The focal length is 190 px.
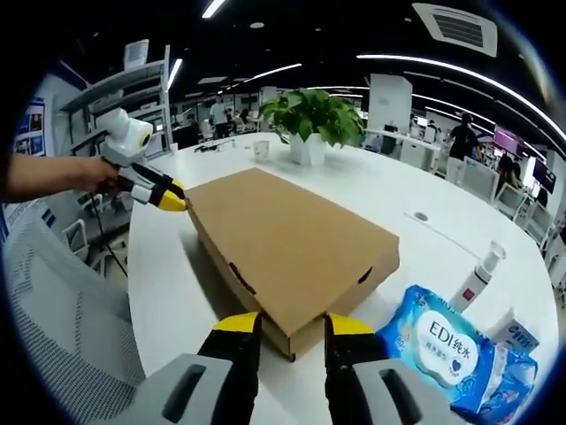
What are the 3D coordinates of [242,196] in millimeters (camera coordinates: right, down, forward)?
(-63, -40, 234)

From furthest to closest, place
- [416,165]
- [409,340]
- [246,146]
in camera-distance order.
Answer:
[416,165]
[246,146]
[409,340]

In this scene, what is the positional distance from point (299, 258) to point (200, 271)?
0.613 ft

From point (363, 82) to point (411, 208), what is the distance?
6.20 meters

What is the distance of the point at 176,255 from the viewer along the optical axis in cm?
28.0

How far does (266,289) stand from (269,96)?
6.90 metres

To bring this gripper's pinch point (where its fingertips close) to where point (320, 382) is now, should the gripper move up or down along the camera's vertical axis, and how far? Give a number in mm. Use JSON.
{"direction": "down", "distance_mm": 97}

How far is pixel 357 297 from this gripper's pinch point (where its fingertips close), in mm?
44

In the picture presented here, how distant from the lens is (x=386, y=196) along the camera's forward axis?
47.7 centimetres

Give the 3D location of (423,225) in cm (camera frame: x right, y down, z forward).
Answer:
(30.8, -0.5, 36.1)

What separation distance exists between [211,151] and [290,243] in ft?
3.43

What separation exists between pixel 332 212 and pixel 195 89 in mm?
6875

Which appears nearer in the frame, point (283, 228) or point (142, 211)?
point (283, 228)

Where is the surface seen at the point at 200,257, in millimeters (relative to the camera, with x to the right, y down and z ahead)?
(-150, 49, 280)

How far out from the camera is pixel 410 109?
3.77 m

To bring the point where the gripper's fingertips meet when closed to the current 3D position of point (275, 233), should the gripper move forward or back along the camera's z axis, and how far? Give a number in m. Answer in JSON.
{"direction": "forward", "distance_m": 0.044}

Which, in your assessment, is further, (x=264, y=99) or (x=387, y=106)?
(x=264, y=99)

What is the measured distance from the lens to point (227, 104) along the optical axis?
5138mm

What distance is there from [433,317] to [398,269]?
0.12 metres

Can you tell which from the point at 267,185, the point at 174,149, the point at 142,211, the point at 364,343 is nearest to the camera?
the point at 364,343

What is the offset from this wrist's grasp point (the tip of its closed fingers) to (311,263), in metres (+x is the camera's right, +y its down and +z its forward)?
(0.004, -0.028, 0.013)

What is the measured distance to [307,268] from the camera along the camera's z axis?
0.14 meters

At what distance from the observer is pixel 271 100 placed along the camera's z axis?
55.4 cm

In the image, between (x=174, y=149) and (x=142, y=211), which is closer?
(x=142, y=211)

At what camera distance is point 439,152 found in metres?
1.97

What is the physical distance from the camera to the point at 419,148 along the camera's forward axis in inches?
87.38

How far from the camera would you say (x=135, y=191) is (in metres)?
0.20
